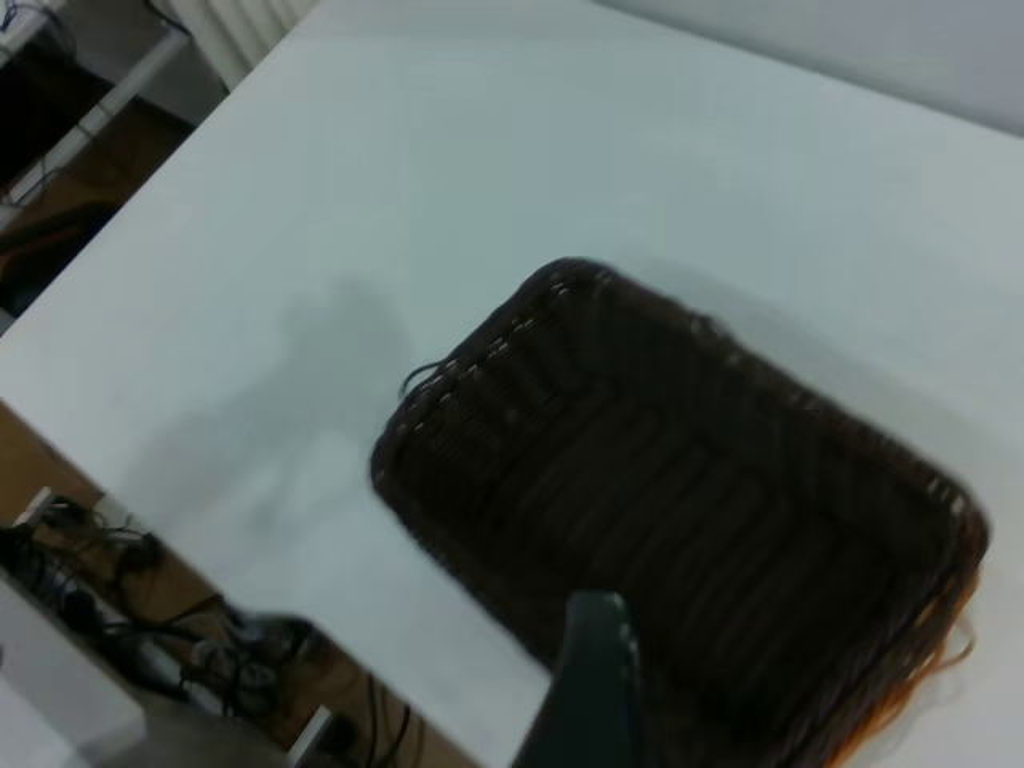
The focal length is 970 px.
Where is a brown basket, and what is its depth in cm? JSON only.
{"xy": [599, 444], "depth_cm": 66.6}
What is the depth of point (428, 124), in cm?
90.5
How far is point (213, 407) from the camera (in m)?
0.818
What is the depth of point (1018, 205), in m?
0.688
